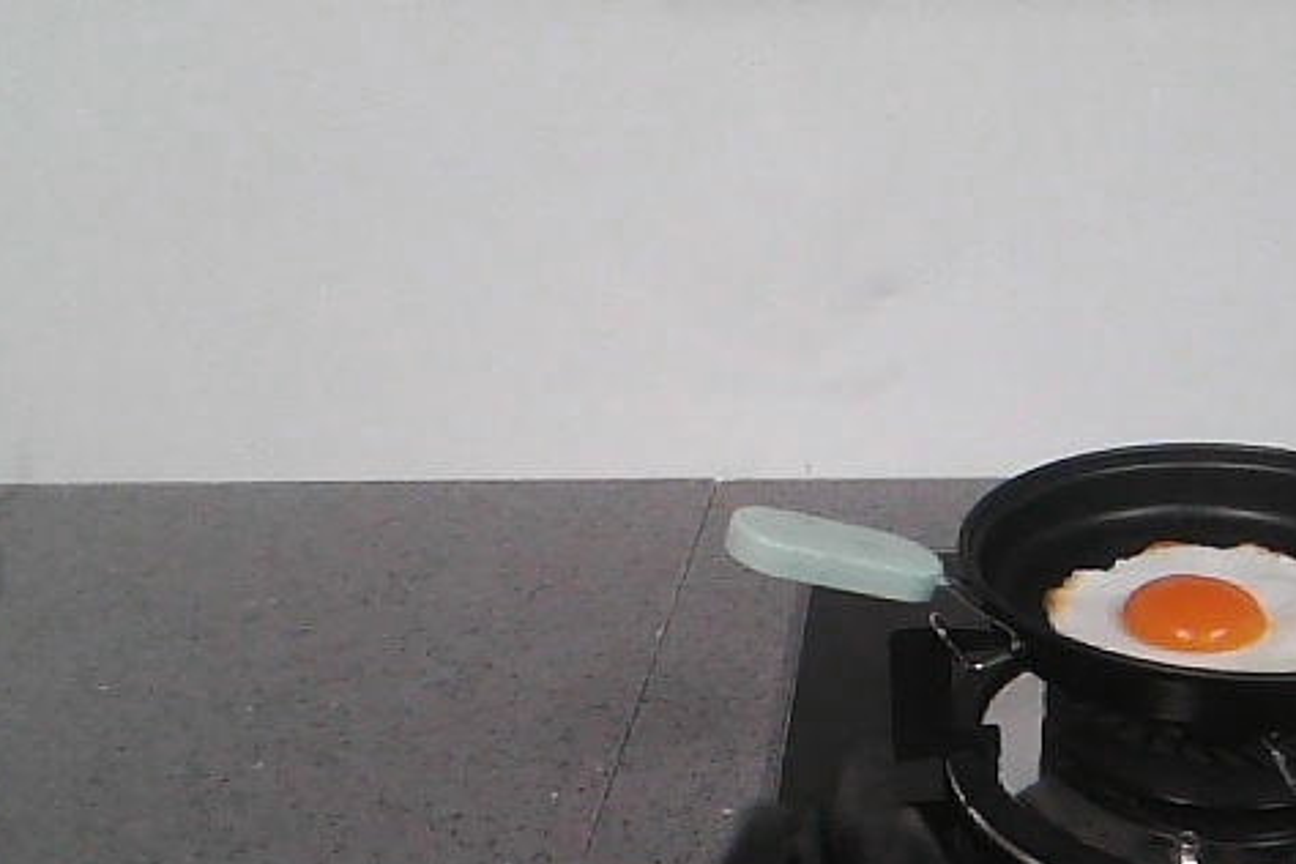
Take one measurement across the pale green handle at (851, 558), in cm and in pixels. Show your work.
Real span ≈ 6.4 cm
Edge pixels: (727, 532), (941, 577)
Span in the image = √((941 - 727)² + (577 - 532)²) = 219 px
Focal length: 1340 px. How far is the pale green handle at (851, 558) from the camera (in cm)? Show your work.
Depth = focal length × real span / span in the image = 1340 × 6.4 / 219 = 39.2 cm
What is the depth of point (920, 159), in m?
0.644
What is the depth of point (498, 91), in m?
0.636
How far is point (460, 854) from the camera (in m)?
0.445
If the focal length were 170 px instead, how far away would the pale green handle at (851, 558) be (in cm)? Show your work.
Depth = focal length × real span / span in the image = 170 × 6.4 / 219 = 5.0 cm
